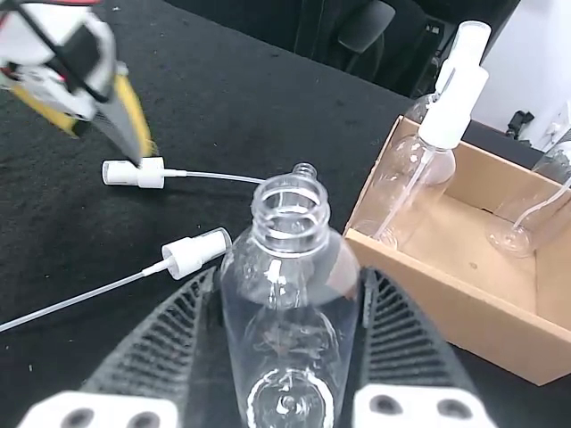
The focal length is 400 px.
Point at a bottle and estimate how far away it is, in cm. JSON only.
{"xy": [290, 269], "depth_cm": 10.5}
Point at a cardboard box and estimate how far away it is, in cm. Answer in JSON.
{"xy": [496, 305], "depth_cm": 23.6}
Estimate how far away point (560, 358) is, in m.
0.244
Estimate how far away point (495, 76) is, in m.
1.628
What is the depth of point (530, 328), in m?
0.236
